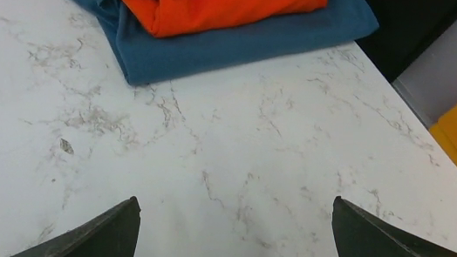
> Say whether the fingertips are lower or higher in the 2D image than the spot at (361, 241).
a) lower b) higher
b) higher
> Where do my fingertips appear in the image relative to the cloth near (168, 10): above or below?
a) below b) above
a) below
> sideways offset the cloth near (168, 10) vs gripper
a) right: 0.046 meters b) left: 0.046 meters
b) left: 0.046 meters
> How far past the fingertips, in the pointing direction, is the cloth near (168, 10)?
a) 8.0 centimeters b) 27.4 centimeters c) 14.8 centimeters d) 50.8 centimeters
c) 14.8 centimeters
